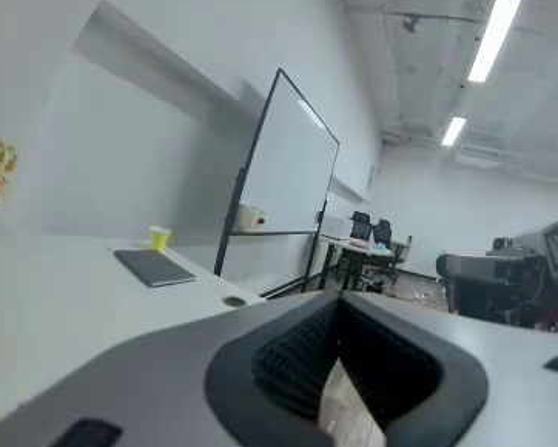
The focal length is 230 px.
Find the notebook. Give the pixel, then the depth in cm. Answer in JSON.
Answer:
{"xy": [154, 267], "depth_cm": 67.2}

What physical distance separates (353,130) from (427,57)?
4.743 ft

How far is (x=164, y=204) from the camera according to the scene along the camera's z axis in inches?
44.75

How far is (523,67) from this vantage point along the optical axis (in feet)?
4.59

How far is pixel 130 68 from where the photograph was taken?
2.505 ft

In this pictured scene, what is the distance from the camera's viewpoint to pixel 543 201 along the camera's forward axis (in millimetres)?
3120

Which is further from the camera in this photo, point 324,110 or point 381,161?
point 381,161

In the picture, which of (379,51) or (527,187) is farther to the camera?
(527,187)

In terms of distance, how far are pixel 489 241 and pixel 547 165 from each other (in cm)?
220.4

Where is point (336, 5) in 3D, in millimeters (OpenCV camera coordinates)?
(436, -2036, 1552)

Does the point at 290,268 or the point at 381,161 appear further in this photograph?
the point at 381,161

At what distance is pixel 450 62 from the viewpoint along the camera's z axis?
199.4cm

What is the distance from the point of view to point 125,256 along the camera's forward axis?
0.67 metres

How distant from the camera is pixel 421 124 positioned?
12.372 ft

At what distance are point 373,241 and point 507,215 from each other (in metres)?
3.28

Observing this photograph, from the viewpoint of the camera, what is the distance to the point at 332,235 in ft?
8.79

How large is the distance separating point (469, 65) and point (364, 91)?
155.5 cm

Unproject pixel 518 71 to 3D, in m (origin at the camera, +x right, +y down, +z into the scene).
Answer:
(2.930, -1.831, 1.509)
